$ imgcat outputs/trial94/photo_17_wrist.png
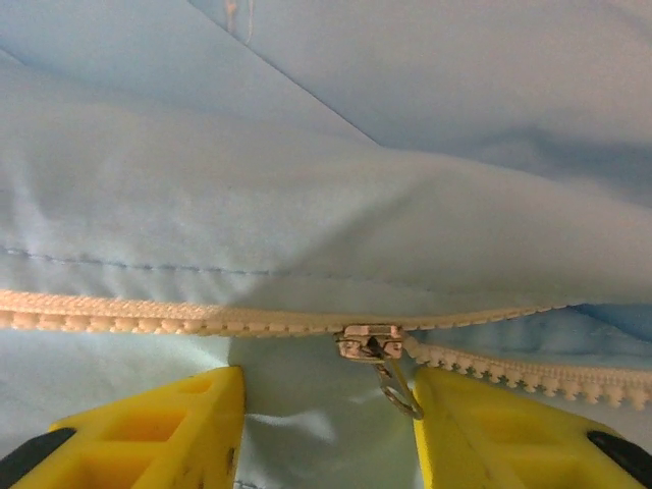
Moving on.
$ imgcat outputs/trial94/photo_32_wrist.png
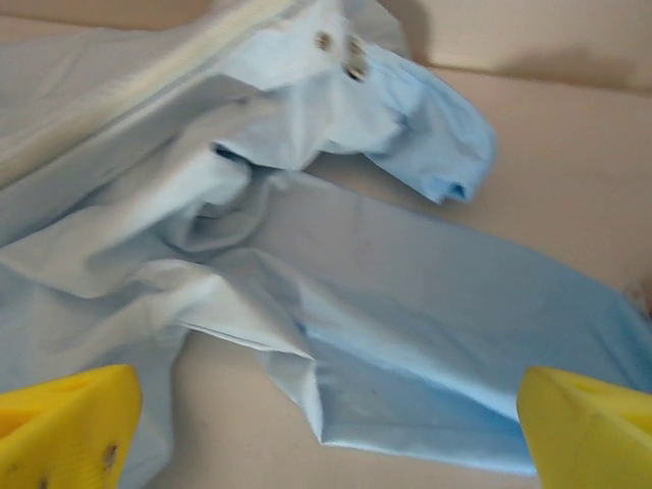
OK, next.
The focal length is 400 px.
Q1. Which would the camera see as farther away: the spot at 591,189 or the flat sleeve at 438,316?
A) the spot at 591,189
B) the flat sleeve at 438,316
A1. A

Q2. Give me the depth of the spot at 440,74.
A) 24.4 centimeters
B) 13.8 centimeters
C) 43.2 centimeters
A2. C

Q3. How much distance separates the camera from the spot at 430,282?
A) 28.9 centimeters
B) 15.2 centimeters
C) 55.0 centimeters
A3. A

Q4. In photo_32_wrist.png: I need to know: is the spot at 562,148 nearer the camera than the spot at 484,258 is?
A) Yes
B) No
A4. B

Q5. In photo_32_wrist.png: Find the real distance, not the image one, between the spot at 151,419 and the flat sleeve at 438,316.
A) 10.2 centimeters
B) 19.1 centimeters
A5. B

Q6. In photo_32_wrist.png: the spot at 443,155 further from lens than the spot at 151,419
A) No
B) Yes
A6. B

